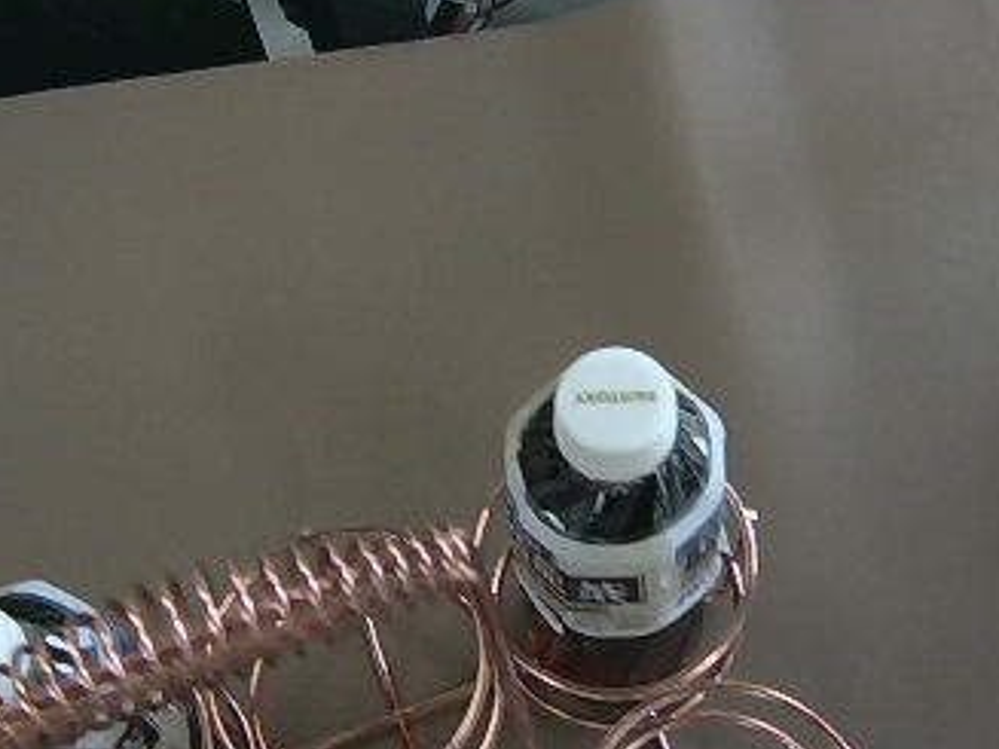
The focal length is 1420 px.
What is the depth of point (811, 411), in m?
0.593
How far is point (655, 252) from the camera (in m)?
0.630
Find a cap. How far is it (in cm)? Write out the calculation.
Location: (615, 414)
Endpoints: (615, 346), (615, 481)
Apparent size = 481 - 346 = 135 px
Physical size ≈ 3.7 cm
Depth = focal length * physical size / apparent size = 1420 * 3.7 / 135 = 38.9 cm
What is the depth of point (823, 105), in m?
0.658
